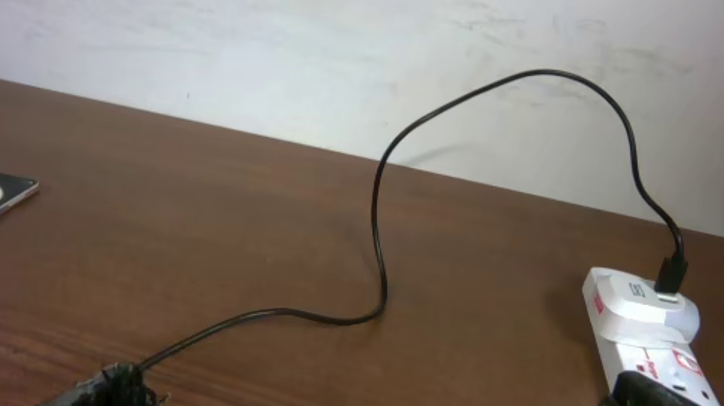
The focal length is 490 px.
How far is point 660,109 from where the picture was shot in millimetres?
547

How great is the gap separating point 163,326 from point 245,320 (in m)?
0.054

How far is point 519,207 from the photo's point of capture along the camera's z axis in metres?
0.581

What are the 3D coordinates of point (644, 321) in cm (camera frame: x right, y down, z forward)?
(20.1, 8.5, 33.2)

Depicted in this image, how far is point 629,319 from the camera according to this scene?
0.331 m

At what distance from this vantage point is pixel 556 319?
398mm

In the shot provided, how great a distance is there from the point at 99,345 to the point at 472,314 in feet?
0.880

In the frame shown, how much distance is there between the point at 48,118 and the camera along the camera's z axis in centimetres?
61.1

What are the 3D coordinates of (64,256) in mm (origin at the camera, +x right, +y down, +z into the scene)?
(-231, 42, 382)

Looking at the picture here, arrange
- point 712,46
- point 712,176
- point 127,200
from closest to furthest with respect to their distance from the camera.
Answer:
point 127,200
point 712,46
point 712,176

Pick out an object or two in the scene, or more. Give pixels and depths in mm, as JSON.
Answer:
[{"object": "socket", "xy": [648, 342], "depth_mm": 332}]

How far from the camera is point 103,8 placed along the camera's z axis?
24.69 inches

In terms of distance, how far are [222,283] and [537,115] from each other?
0.414 metres

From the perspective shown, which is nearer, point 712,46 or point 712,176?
point 712,46

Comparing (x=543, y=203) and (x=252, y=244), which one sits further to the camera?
(x=543, y=203)

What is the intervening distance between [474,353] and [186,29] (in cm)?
52.1

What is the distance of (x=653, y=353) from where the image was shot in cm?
32.7

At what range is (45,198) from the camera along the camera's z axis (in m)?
0.451
